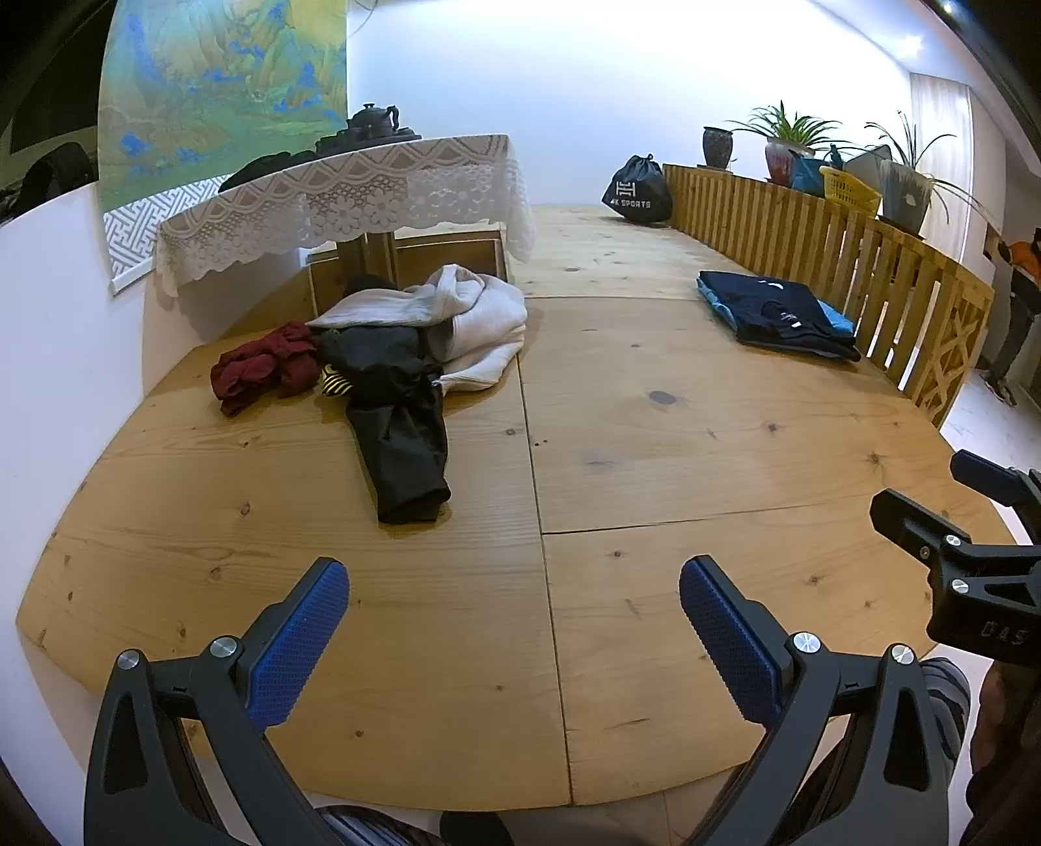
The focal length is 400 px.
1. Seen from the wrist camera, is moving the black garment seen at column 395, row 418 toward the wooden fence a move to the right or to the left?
right
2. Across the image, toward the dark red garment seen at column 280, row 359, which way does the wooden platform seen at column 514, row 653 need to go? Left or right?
left
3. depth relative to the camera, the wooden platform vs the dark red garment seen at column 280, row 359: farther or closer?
closer
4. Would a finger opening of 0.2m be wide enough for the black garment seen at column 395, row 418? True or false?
true
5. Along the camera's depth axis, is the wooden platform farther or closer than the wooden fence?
closer
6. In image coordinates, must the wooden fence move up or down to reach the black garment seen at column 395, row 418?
down
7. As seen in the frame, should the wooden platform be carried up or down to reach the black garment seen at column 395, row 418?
up
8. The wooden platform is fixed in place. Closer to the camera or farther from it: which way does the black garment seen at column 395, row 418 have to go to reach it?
closer
